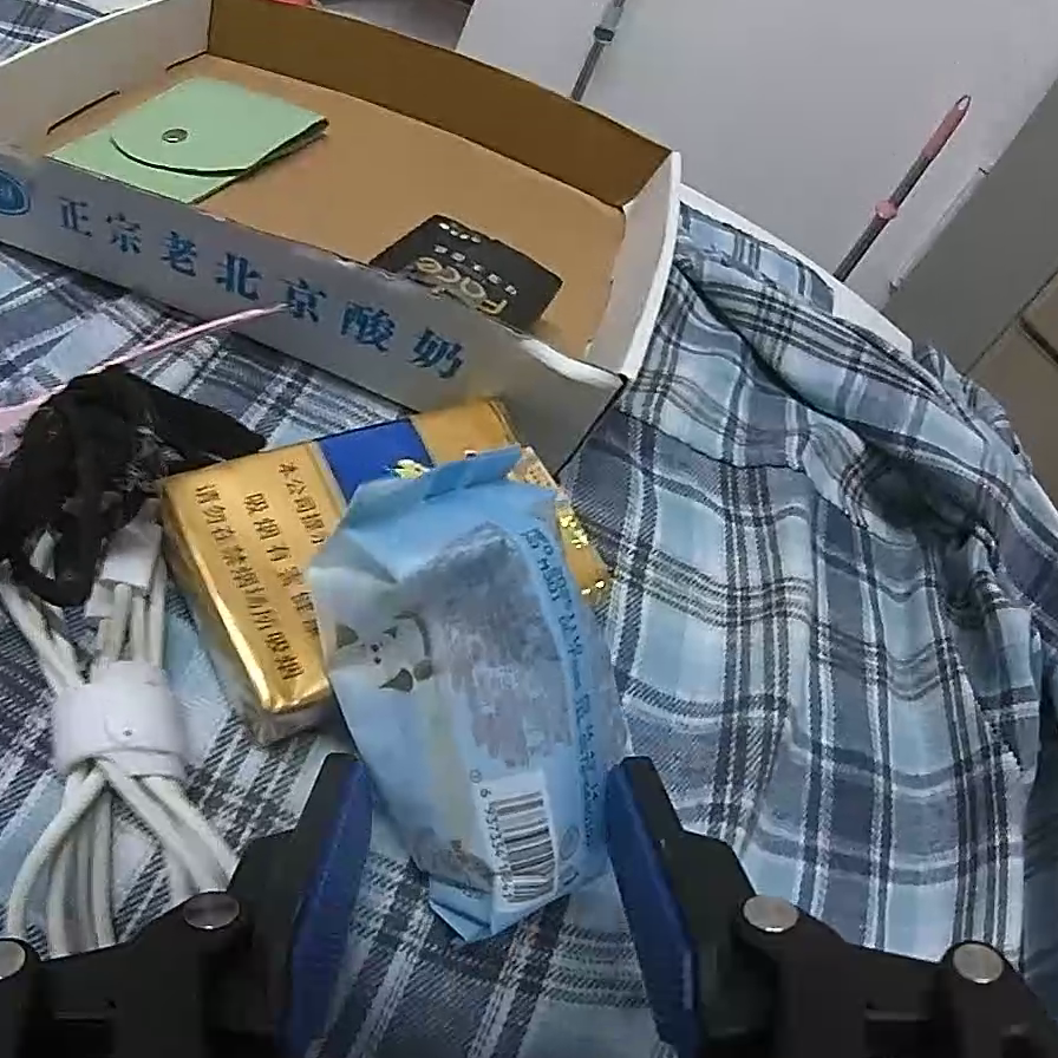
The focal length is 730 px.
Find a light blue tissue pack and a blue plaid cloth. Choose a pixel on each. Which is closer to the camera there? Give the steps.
Light blue tissue pack: pixel (465, 654), depth ≈ 10.9 cm
Blue plaid cloth: pixel (792, 495), depth ≈ 21.8 cm
Depths: 10.9 < 21.8
Closer to the camera: light blue tissue pack
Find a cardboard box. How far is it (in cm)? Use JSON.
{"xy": [432, 132], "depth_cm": 27.9}
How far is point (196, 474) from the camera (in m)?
0.134
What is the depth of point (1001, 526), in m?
0.207
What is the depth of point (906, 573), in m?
0.234
